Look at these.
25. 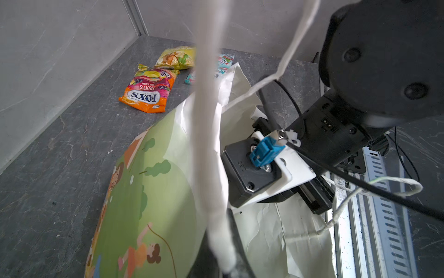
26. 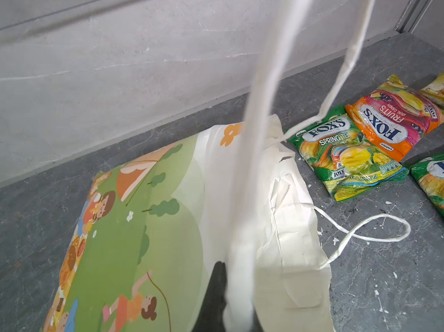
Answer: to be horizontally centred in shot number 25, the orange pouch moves right.
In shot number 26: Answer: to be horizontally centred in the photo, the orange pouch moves left.
